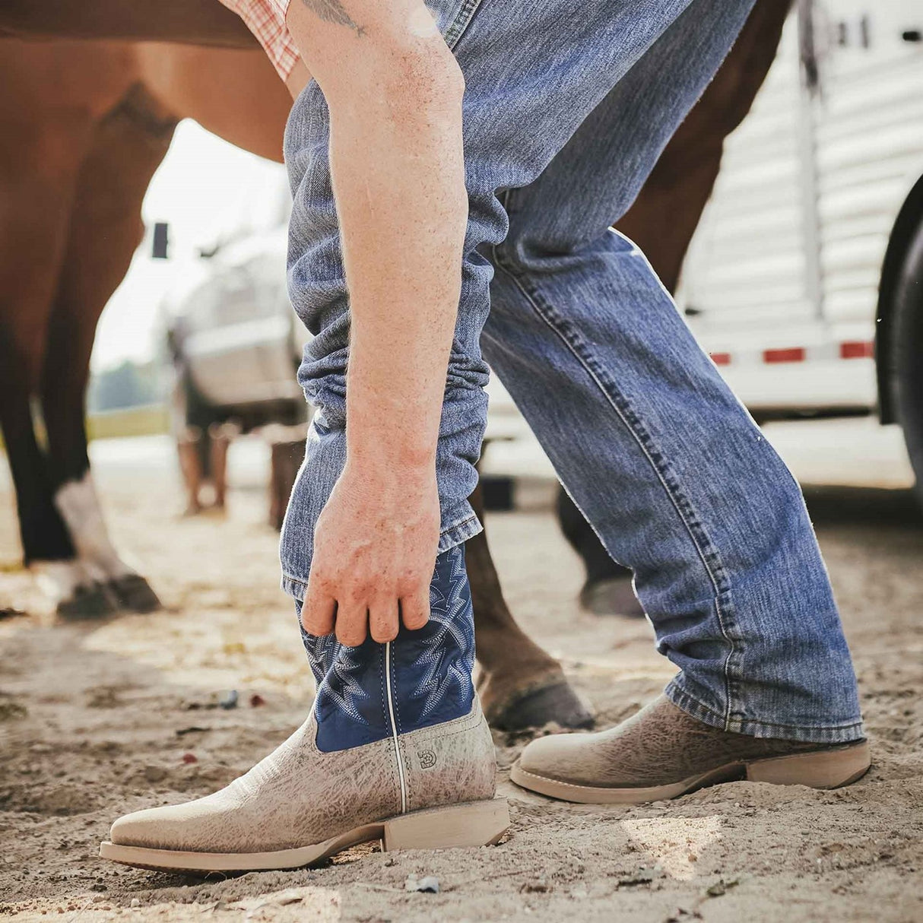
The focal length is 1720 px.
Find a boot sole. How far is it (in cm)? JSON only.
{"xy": [388, 832], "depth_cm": 132.3}
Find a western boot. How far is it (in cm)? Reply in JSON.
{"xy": [352, 759], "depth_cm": 131.5}
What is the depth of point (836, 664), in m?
1.43
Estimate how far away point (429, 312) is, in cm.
118.6
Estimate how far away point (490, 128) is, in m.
1.26
